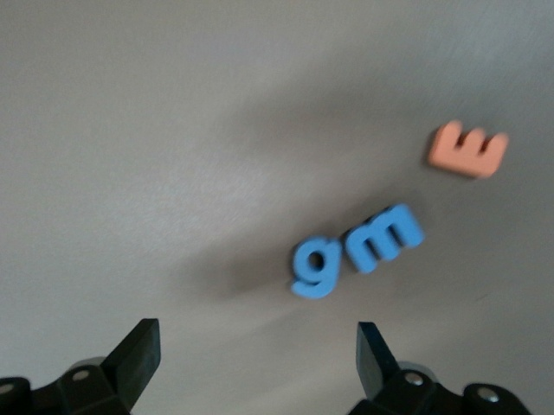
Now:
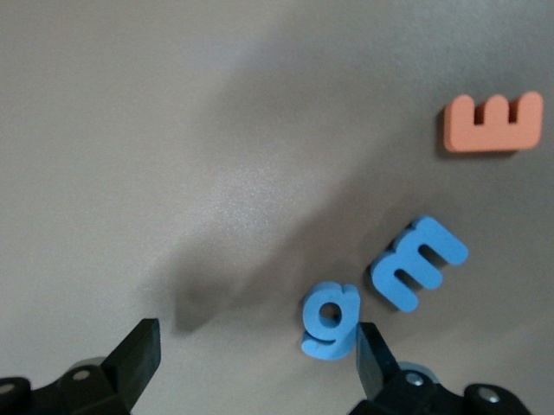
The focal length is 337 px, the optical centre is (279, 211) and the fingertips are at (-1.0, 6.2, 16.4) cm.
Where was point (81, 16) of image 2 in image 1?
out of view
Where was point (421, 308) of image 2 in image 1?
[376, 272]
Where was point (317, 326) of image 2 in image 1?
[305, 270]
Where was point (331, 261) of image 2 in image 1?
[323, 220]
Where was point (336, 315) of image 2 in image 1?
[319, 263]
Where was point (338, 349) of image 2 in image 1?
[320, 290]
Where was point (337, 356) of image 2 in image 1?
[320, 295]
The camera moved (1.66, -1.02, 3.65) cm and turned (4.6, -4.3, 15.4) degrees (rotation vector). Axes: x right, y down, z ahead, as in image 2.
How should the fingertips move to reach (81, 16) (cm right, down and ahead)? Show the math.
Match in image 1: out of view, so can't triangulate
Estimated depth ≈ 14.4 cm
Right of the camera ≈ -8.6 cm
Down from the camera ≈ -8.4 cm
From the fingertips = (right, down, depth) − fingertips = (-8.6, -8.4, 14.4) − (-1.0, 6.2, 16.4) = (-7.6, -14.6, -2.0) cm
Between the fingers? no
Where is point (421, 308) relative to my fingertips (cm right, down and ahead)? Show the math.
Match in image 1: (376, 272)
Lens distortion: small
Without the rotation = (376, 272) rotated by (-4.6, 4.3, -15.4) degrees = (423, 269)
Disparity in y = 269 − 308 = -39 px
Pixels from centre = 269 − 211 = 58 px
Depth = (focal length × move down − pixels from centre × move ahead) ÷ disparity = (337 × (-1.02) − 58 × 3.65) ÷ (-39) = (-343.74 − 211.7) ÷ (-39) = -555.44 ÷ (-39) = 14.2 cm
Right of the camera = (x − centre x) × depth ÷ focal length = (421 − 279) × 14.2 ÷ 337 = 6.0 cm
Down from the camera = (y − centre y) × depth ÷ focal length = (308 − 211) × 14.2 ÷ 337 = 4.1 cm
From the fingertips = (right, down, depth) − fingertips = (6.0, 4.1, 14.2) − (-1.0, 6.2, 16.4) = (7.0, -2.1, -2.2) cm
Between the fingers? no
